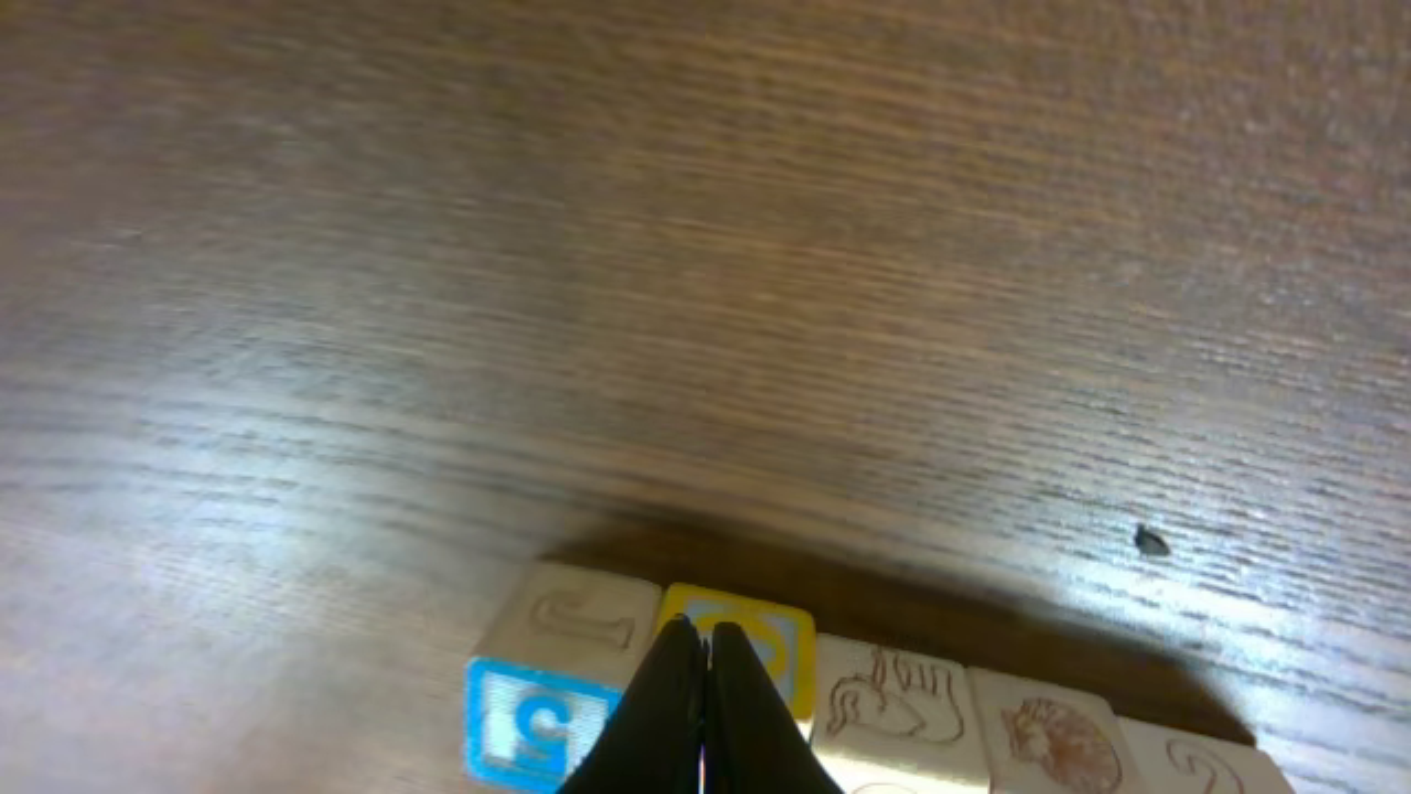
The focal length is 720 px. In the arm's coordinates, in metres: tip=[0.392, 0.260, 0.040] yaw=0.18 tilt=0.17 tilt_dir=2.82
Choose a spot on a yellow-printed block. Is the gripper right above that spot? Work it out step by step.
Yellow-printed block: at (777, 625)
Going straight down, the gripper lands at: (735, 494)
Gap right in the picture ~ 0.009 m
Gap up in the picture ~ -0.022 m
Picture right, in the arm's axes = (cos(yaw), sin(yaw)) = (cos(0.18), sin(0.18)) = (0.984, 0.179)
Picture up, in the arm's axes = (-sin(yaw), cos(yaw)) = (-0.179, 0.984)
Move = gap right * picture right + gap up * picture up = 0.009 * (0.984, 0.179) + (-0.022) * (-0.179, 0.984) = (0.013, -0.020) m
Goal = tip + move = (0.392, 0.260) + (0.013, -0.020) = (0.405, 0.240) m
Distance to move = sqrt(0.013**2 + (-0.020)**2) = 0.024 m
Lined up (within 0.02 m)? 0.024 >= 0.02, so no
